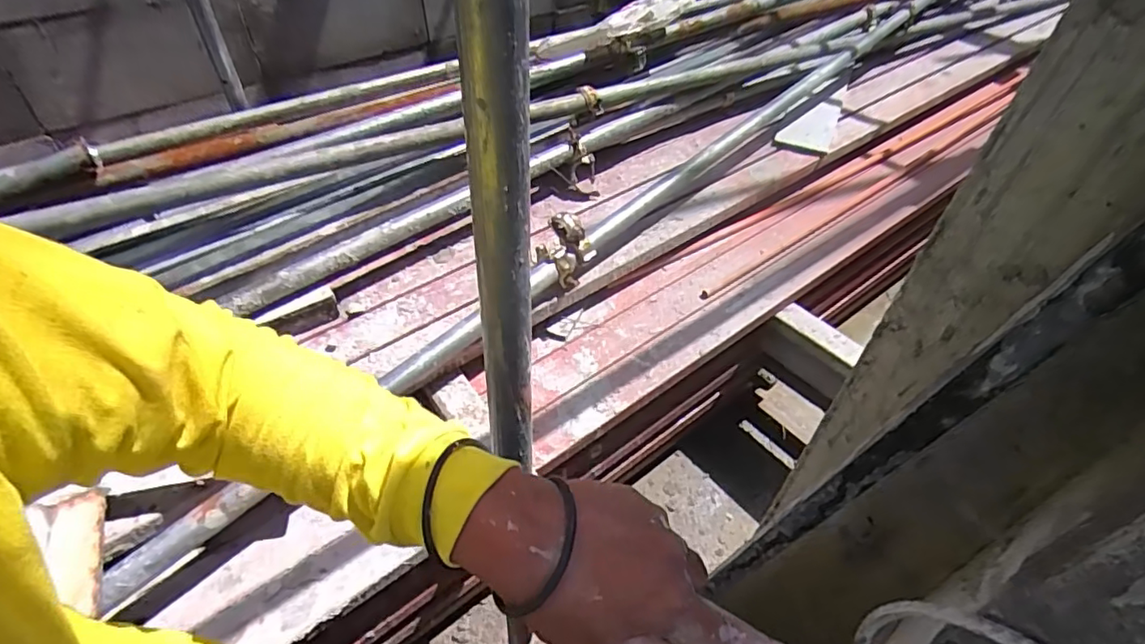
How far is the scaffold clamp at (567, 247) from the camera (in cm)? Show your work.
Endpoints: (560, 212), (567, 290)
Real span ≈ 16.6 cm
Span in pixels = √((567 - 560)² + (290 - 212)²) = 78 px
Focal length ≈ 580 px
Depth = focal length · real span / span in pixels = 580 · 16.6 / 78 = 123.4 cm
